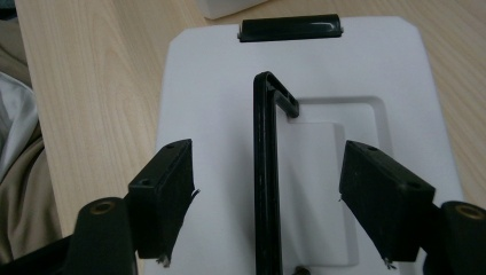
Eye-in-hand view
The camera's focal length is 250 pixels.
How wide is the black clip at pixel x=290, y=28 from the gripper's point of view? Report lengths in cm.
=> 1.6 centimetres
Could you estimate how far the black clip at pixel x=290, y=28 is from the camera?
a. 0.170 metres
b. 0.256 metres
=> a
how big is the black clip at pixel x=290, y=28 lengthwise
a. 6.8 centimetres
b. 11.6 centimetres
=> a
